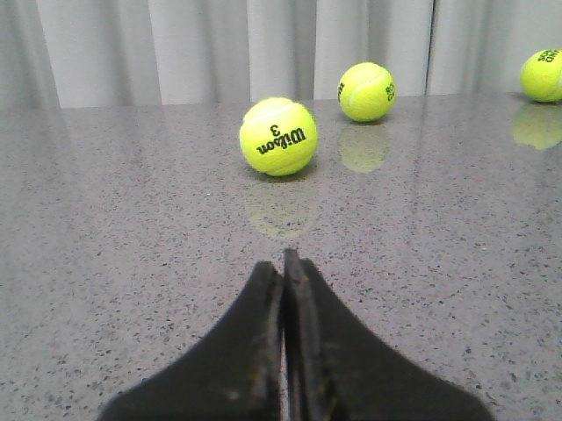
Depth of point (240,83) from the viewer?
66.0 centimeters.
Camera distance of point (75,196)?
That's 38.5 centimeters.
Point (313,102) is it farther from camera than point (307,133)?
yes
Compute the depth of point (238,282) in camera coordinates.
I'd say 25.3 centimeters.
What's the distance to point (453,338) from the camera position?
Looks like 20.3 centimeters.
